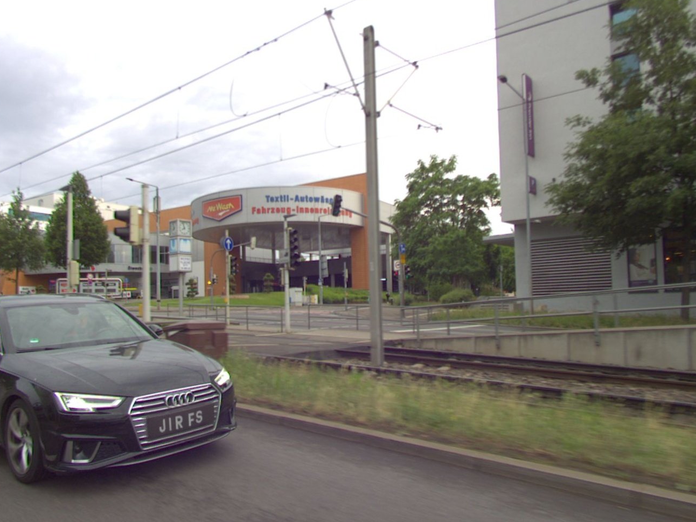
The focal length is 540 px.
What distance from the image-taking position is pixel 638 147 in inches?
862

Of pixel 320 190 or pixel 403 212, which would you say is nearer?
pixel 403 212

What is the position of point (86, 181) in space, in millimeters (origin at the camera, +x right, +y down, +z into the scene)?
(-28454, -8408, 56895)

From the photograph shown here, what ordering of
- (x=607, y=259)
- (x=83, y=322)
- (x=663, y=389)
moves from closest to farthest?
(x=83, y=322)
(x=663, y=389)
(x=607, y=259)

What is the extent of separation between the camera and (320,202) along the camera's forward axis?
75836mm

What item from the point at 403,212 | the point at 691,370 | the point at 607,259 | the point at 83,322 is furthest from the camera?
the point at 403,212

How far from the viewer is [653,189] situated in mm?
21738

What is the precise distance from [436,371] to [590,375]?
2871mm

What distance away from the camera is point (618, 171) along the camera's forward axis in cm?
2248

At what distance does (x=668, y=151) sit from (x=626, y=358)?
13.1 m

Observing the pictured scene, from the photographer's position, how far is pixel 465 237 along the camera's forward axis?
4108cm

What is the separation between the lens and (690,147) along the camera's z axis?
22.5 metres

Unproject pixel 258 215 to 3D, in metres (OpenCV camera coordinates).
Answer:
(-12.47, -6.08, 74.13)

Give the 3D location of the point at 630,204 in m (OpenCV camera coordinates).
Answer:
(10.99, -2.12, 21.92)

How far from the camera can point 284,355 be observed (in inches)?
496

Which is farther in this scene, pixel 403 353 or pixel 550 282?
pixel 550 282

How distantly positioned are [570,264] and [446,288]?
12645 millimetres

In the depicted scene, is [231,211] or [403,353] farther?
[231,211]

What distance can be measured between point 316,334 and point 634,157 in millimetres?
14258

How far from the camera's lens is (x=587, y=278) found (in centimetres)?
3367

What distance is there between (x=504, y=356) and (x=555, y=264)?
24278 millimetres

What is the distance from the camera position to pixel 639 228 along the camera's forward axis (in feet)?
78.3

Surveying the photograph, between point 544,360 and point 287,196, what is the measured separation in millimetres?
64612
